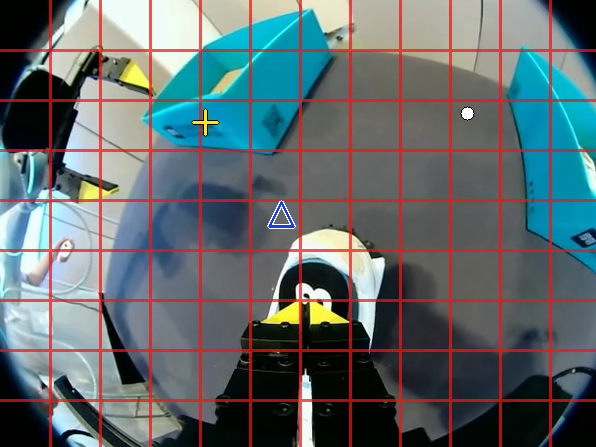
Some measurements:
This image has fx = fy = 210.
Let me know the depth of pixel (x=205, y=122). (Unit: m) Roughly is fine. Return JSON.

{"value_m": 0.28}

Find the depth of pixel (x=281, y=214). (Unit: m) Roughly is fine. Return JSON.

{"value_m": 0.29}

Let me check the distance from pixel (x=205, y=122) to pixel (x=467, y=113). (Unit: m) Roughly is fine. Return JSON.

{"value_m": 0.43}

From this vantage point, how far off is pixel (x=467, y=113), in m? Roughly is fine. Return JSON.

{"value_m": 0.22}

